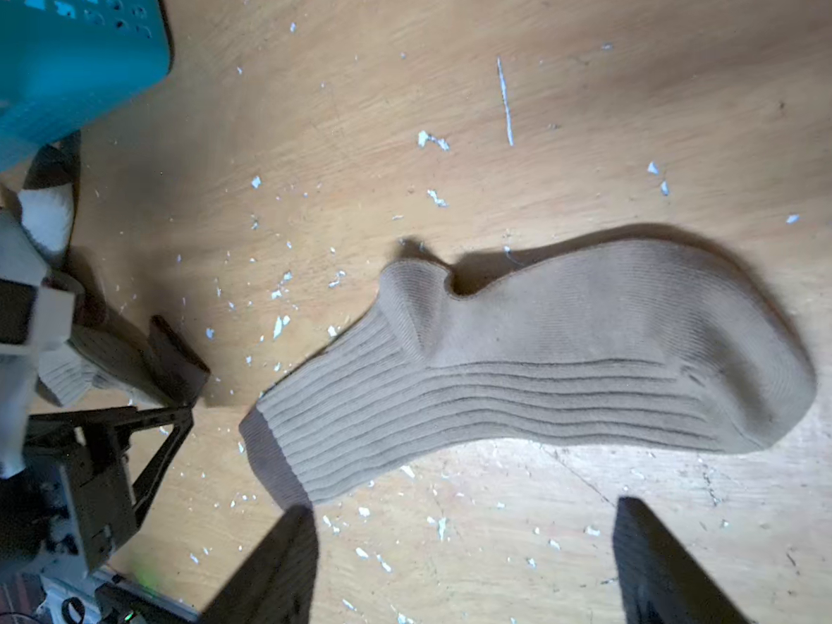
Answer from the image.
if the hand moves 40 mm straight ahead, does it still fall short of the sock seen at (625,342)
yep

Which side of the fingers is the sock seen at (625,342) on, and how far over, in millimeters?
right by 64 mm

